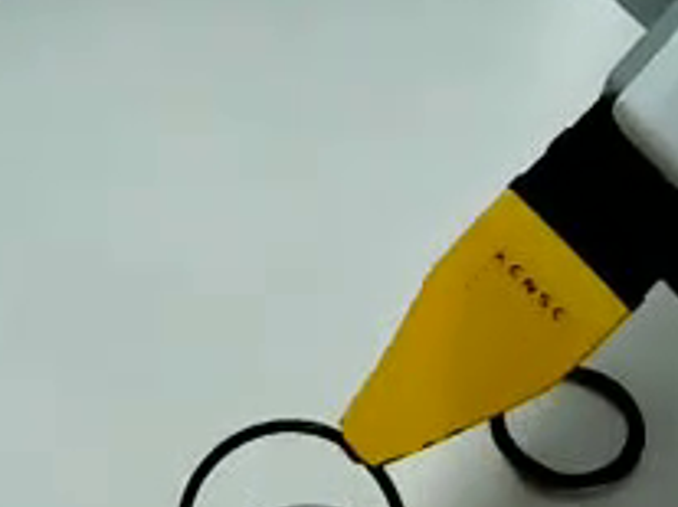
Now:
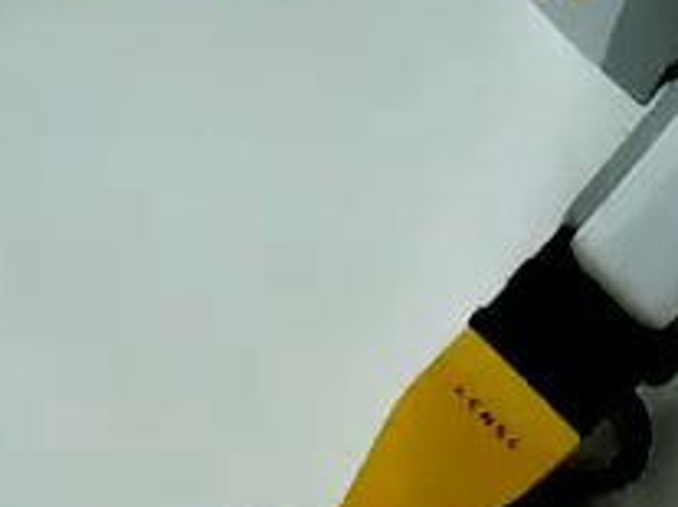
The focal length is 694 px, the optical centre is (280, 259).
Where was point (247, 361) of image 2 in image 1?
[266, 368]
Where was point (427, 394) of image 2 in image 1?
moved
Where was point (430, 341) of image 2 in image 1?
hidden
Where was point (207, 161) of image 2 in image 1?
[228, 185]
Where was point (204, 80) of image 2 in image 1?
[225, 108]
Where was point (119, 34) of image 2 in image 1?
[142, 65]
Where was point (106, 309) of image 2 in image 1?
[133, 322]
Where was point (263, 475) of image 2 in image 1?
[281, 472]
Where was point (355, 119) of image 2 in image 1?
[369, 143]
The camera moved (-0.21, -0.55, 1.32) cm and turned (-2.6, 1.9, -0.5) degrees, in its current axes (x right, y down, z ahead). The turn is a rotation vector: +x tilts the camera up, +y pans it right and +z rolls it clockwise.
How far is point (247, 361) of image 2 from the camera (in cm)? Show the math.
Match in image 1: (266, 368)
Lens distortion: small
With the camera's turn undone = (266, 368) rotated by (2.6, -1.9, 0.5) degrees = (242, 336)
Parallax in y = 336 - 361 = -25 px
Pixels from centre = 336 - 259 = 77 px
Depth = (focal length × move down - pixels from centre × move ahead) / parallax = (694 × (-0.55) - 77 × 1.32) / (-25) = (-381.7 - 101.64) / (-25) = -483.34 / (-25) = 19.3 cm
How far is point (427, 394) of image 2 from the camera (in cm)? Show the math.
Match in image 1: it moved, so can't triangulate
Depth ≈ 11.4 cm
